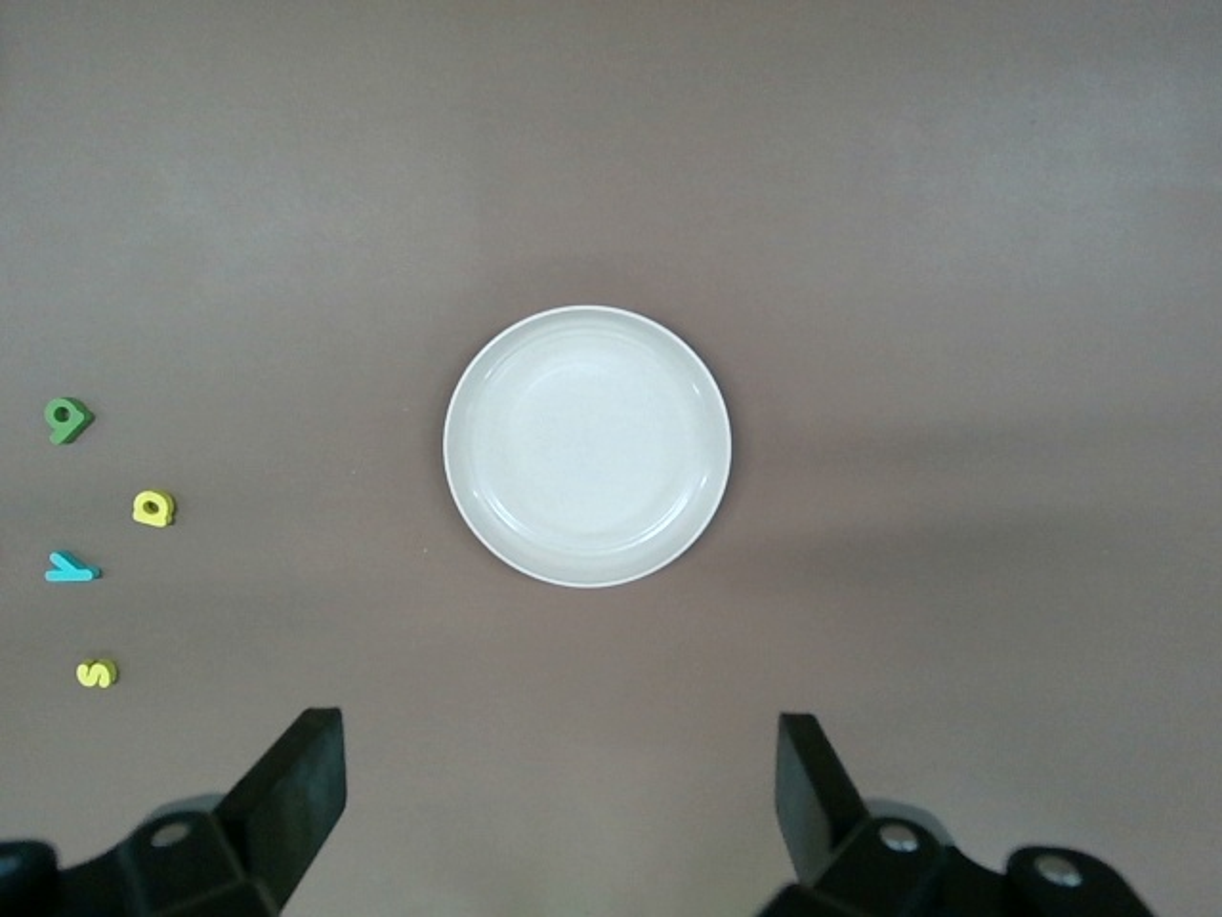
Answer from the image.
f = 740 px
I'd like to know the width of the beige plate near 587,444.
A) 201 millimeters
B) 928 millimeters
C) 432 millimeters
A
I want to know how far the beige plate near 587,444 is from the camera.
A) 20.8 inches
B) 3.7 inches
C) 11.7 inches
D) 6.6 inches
A
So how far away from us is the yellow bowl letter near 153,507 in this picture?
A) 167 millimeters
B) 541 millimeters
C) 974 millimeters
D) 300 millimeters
B
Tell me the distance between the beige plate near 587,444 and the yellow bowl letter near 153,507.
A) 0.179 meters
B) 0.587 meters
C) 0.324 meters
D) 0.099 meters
C
